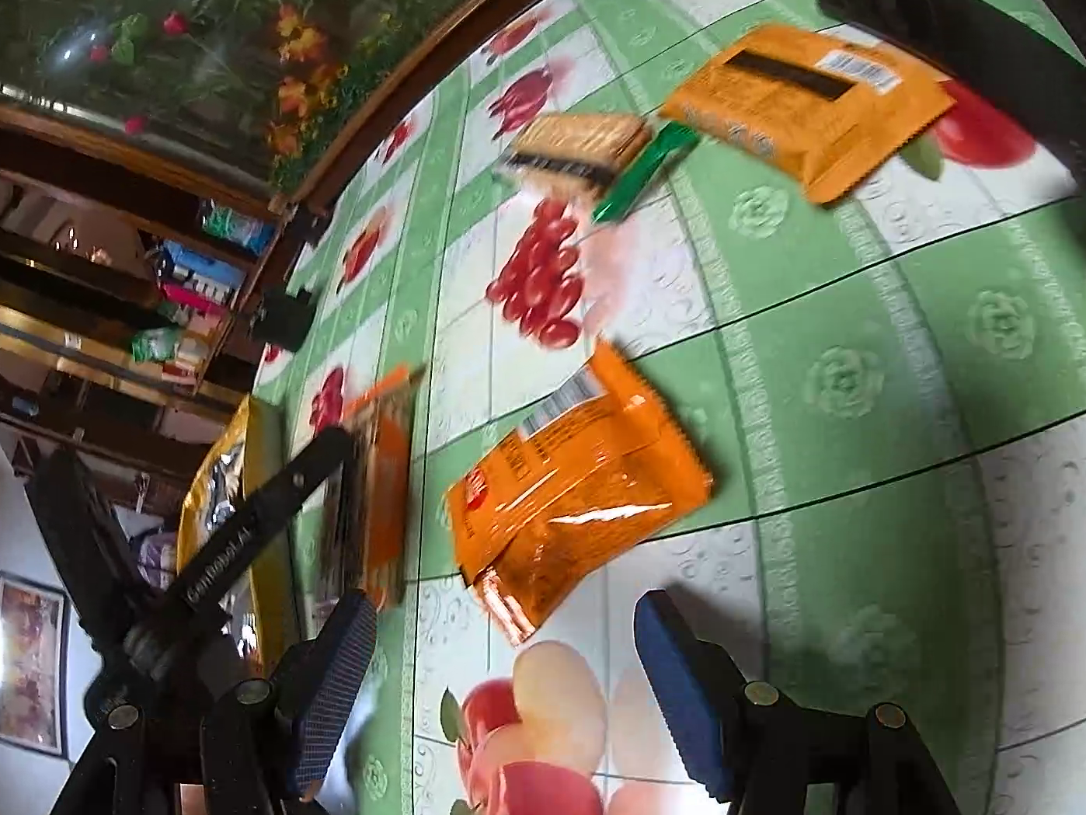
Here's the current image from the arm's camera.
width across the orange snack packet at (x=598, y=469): 5.0 centimeters
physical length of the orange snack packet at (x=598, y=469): 7.8 centimeters
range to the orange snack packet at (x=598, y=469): 12.7 centimeters
